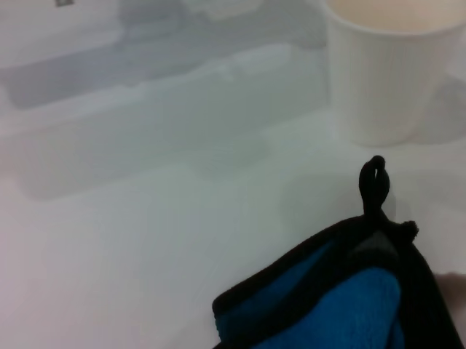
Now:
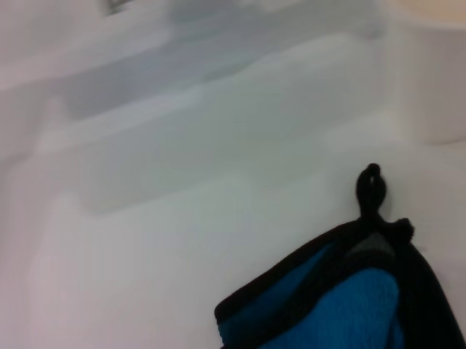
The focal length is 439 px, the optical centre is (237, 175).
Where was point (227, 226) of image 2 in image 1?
[156, 222]
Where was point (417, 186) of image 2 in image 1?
[336, 187]
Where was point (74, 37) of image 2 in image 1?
[10, 36]
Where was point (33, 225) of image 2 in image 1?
out of view
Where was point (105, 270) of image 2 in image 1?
[25, 265]
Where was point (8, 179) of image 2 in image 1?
out of view
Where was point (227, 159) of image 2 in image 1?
[160, 159]
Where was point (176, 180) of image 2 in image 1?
[106, 178]
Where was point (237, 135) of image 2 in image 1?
[171, 137]
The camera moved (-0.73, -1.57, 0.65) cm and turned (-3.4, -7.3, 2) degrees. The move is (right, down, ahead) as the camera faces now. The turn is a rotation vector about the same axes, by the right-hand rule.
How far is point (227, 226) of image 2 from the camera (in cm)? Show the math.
Same point in image 1: (156, 222)
Lens distortion: small
With the camera's turn undone = (156, 222) rotated by (3.4, 7.3, -2) degrees = (214, 197)
Shift in y = 197 - 226 = -29 px
Pixels from centre = 197 - 175 = 22 px
Depth = (focal length * move down - pixels from centre * move ahead) / shift = (439 * (-1.57) - 22 * 0.65) / (-29) = (-689.23 - 14.3) / (-29) = -703.53 / (-29) = 24.3 cm
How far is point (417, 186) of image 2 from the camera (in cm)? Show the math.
Same point in image 1: (336, 187)
Lens distortion: small
With the camera's turn undone = (336, 187) rotated by (3.4, 7.3, -2) degrees = (397, 156)
Shift in y = 156 - 186 = -30 px
Pixels from centre = 156 - 175 = -19 px
Depth = (focal length * move down - pixels from centre * move ahead) / shift = (439 * (-1.57) - (-19) * 0.65) / (-30) = (-689.23 - (-12.35)) / (-30) = -676.88 / (-30) = 22.6 cm
